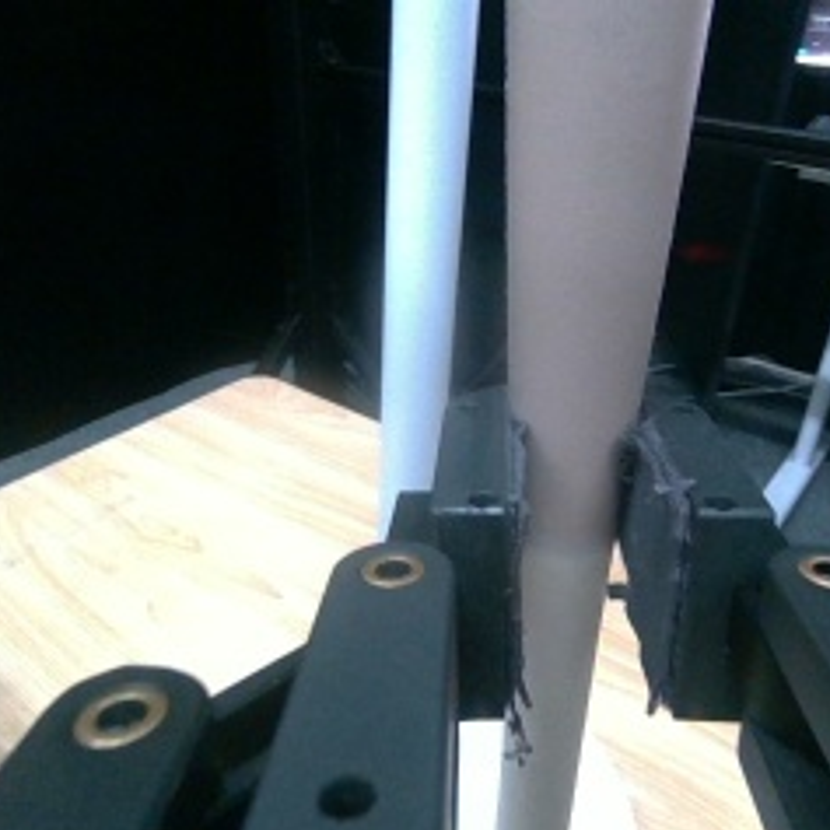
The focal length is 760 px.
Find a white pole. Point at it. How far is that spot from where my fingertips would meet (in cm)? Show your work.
Where the fingertips would meet: at (552, 464), depth ≈ 11.2 cm
White pole: at (418, 204), depth ≈ 16.9 cm
Ahead = object depth − fingertip depth = 16.9 − 11.2 = 5.7 cm
Right of the fingertips ≈ -2.5 cm
Down from the fingertips ≈ -5.4 cm
Distance = √(ahead² + right² + down²) = √(5.7² + (-2.5)² + (-5.4)²) = 8.2 cm
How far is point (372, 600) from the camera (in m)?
0.066
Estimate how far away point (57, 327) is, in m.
1.460
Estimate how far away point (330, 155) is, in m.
1.474
